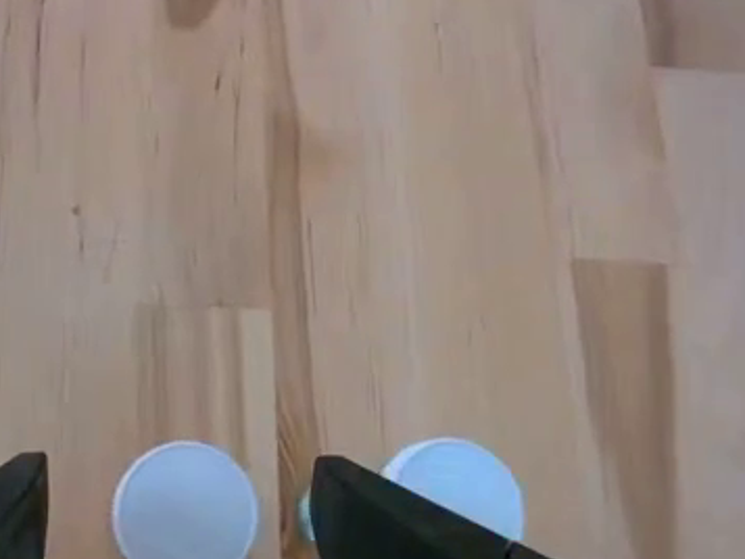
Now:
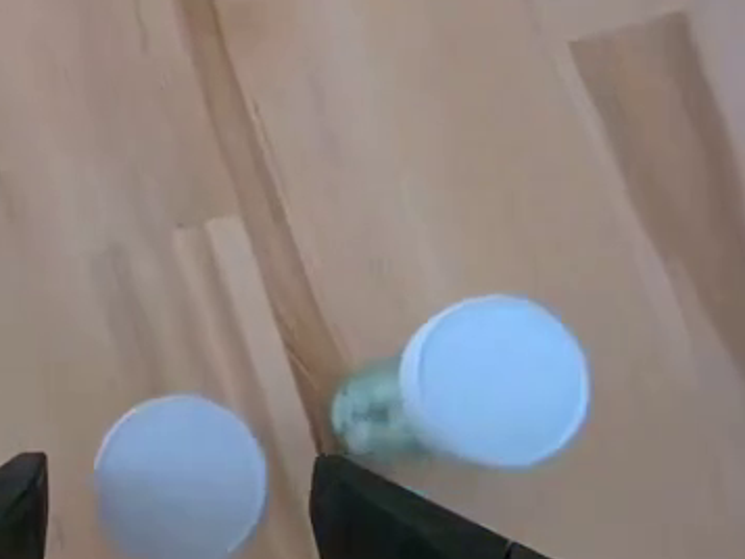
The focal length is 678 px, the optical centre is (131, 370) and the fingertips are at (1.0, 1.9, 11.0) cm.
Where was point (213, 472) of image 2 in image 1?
[216, 507]
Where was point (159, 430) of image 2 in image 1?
[183, 472]
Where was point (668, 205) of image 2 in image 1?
[615, 411]
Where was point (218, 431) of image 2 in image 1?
[225, 476]
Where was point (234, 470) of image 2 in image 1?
[234, 509]
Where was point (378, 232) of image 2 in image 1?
[381, 362]
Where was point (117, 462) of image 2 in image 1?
[142, 488]
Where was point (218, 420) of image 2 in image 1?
[226, 467]
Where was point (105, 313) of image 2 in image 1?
[137, 361]
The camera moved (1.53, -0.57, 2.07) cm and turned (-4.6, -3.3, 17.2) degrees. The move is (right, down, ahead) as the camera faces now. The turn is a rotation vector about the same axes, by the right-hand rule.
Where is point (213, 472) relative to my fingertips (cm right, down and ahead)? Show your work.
Same point in image 1: (216, 507)
Lens distortion: small
Corrected for the turn = (216, 507) rotated by (4.6, 3.3, -17.2) degrees = (283, 416)
Disparity in x = 283 - 213 = 70 px
Pixels from centre = 283 - 131 = 152 px
Depth = (focal length · move right - pixels from centre · move ahead) / disparity = (678 · 1.53 - 152 · 2.07) / 70 = (1037.34 - 314.64) / 70 = 722.7 / 70 = 10.3 cm
Right of the camera = (x - centre x) · depth / focal length = (213 - 131) · 10.3 / 678 = 1.2 cm
Down from the camera = (y - centre y) · depth / focal length = (472 - 370) · 10.3 / 678 = 1.5 cm
Offset = (right, down, depth) - fingertips = (1.2, 1.5, 10.3) - (1.0, 1.9, 11.0) = (0.2, -0.4, -0.7) cm
Between the fingers? yes
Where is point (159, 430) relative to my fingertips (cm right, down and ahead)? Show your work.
Same point in image 1: (183, 472)
Lens distortion: small
Corrected for the turn = (183, 472) rotated by (4.6, 3.3, -17.2) degrees = (241, 393)
Disparity in x = 241 - 159 = 82 px
Pixels from centre = 241 - 131 = 110 px
Depth = (focal length · move right - pixels from centre · move ahead) / disparity = (678 · 1.53 - 110 · 2.07) / 82 = (1037.34 - 227.7) / 82 = 809.64 / 82 = 9.9 cm
Right of the camera = (x - centre x) · depth / focal length = (159 - 131) · 9.9 / 678 = 0.4 cm
Down from the camera = (y - centre y) · depth / focal length = (430 - 370) · 9.9 / 678 = 0.9 cm
Offset = (right, down, depth) - fingertips = (0.4, 0.9, 9.9) - (1.0, 1.9, 11.0) = (-0.6, -1.0, -1.1) cm
Between the fingers? maybe
